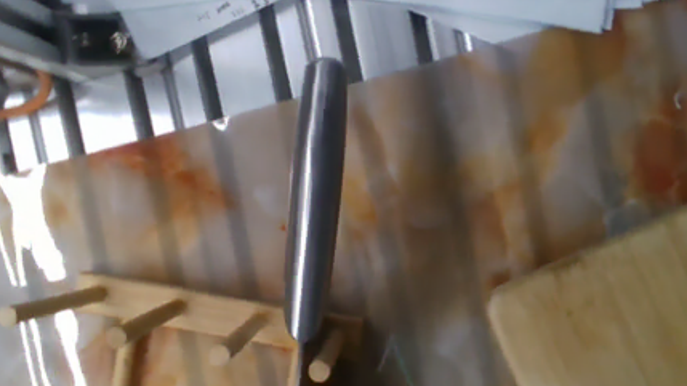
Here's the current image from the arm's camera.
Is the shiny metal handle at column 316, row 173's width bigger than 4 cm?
no

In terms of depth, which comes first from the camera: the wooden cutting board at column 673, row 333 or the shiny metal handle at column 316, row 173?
the shiny metal handle

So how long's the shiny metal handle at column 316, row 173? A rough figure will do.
12 cm

